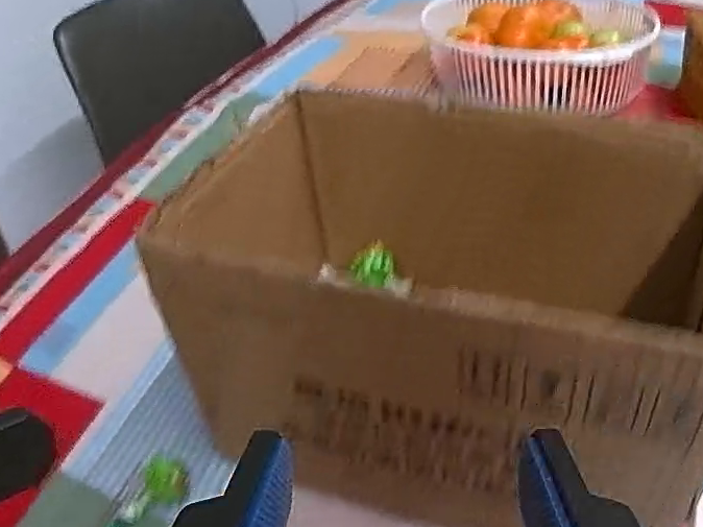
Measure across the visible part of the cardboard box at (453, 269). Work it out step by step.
Real size ≈ 19.7 cm
Edge pixels: (428, 521), (469, 109)
Size in the image = √((469 - 428)² + (521 - 109)²) = 414 px
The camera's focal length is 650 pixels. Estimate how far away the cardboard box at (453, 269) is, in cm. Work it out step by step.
Depth = focal length · real size / size in the image = 650 · 19.7 / 414 = 30.9 cm
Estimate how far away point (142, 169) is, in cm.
58.6
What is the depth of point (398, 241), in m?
0.373
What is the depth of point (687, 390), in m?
0.176
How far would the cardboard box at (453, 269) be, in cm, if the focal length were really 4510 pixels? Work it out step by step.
Depth = focal length · real size / size in the image = 4510 · 19.7 / 414 = 214.6 cm
